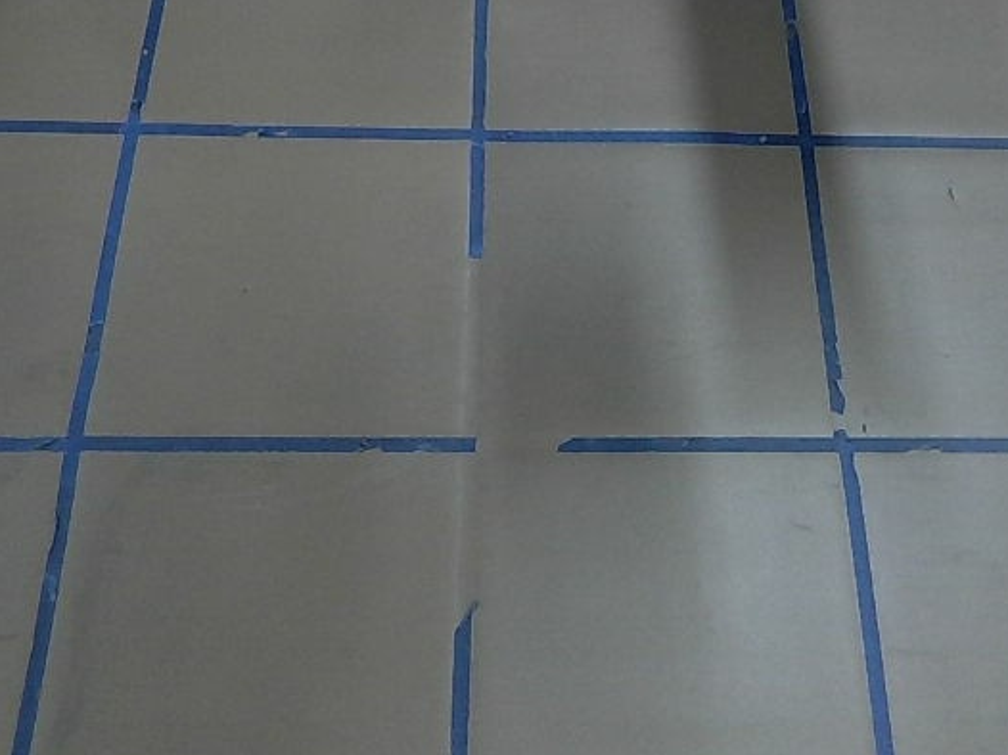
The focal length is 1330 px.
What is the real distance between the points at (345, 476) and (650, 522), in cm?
19.3
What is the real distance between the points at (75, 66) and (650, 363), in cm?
48.1
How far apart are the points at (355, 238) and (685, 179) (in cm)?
23.8
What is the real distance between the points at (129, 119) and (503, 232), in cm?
28.6
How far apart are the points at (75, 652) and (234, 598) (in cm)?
9.3
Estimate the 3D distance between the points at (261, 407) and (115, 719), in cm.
20.3
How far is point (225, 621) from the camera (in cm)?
79.3
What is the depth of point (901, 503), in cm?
84.5
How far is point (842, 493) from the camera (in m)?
0.85
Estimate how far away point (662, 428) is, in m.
0.86
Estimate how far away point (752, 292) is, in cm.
91.3
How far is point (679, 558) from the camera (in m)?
0.82
